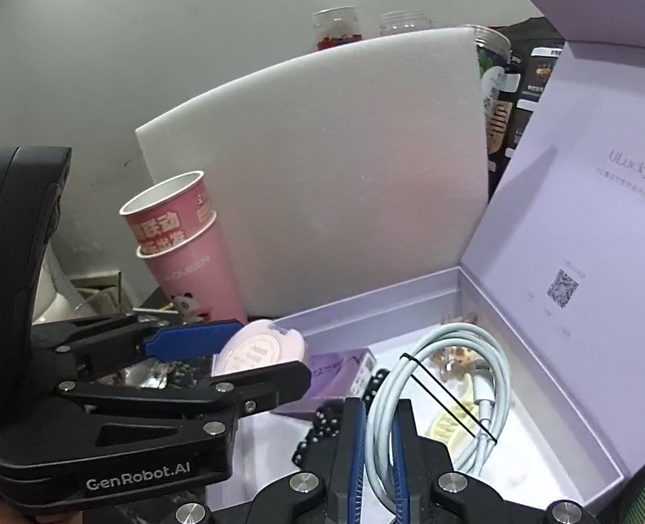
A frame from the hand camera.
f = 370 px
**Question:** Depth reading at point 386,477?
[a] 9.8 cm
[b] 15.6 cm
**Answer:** a

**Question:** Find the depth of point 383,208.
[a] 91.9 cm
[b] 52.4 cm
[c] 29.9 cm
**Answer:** c

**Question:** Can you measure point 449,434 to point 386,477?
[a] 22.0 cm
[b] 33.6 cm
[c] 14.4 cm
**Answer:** c

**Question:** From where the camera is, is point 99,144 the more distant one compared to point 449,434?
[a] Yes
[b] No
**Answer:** a

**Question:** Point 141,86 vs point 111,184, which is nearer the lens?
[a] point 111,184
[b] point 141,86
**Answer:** b

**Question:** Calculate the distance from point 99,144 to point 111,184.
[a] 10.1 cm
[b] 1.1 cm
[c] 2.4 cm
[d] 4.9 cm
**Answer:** a

